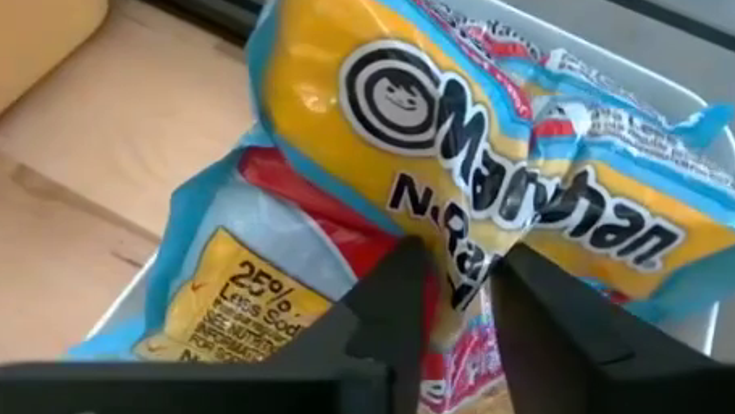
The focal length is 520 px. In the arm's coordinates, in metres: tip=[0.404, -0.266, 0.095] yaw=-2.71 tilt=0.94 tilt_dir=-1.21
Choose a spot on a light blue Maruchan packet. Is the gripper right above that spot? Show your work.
Light blue Maruchan packet: at (501, 183)
Spot straight below the gripper: (461, 259)
Gap right in the image ≈ 0.003 m
Gap up in the image ≈ 0.003 m
Image right, in the arm's axes = (cos(yaw), sin(yaw)) = (cos(-2.71), sin(-2.71)) = (-0.908, -0.418)
Image up, in the arm's axes = (-sin(yaw), cos(yaw)) = (0.418, -0.908)
Move = gap right · image right + gap up · image up = 0.003 · (-0.908, -0.418) + 0.003 · (0.418, -0.908) = (-0.001, -0.004) m
New position = tip + move = (0.404, -0.266) + (-0.001, -0.004) = (0.403, -0.270) m
Distance to move = √((-0.001)² + (-0.004)²) = 0.004 m
Lined up (within 0.02 m)? 0.004 < 0.02, so yes
